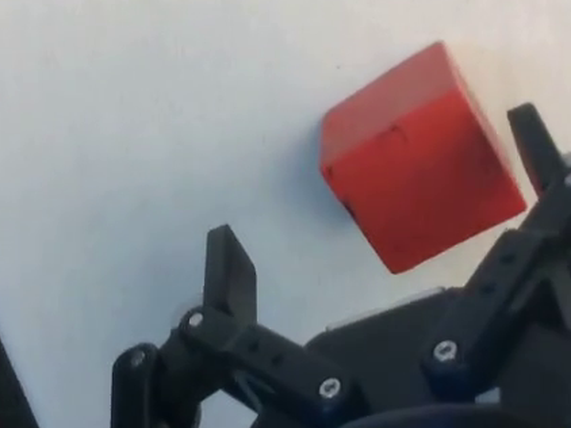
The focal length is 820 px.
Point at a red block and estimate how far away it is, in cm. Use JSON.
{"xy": [421, 157], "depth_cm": 25.4}
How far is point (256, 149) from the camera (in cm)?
31.5
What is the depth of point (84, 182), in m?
0.331
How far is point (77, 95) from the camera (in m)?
0.311
